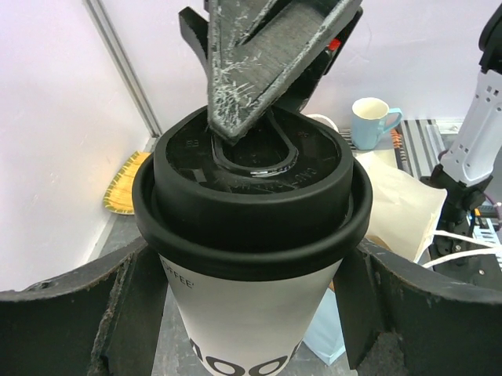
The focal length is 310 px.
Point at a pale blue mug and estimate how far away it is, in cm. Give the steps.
Pixel: (372, 115)
Opposite edges: (376, 145), (378, 98)
Size in pixels = sqrt((378 - 376)^2 + (145 - 98)^2) = 47 px
Real size: about 11.4 cm
Depth = focal length * real size / size in pixels = 310 * 11.4 / 47 = 75.2 cm
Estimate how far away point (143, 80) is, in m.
0.85
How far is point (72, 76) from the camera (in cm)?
65.7
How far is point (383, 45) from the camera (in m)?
0.69
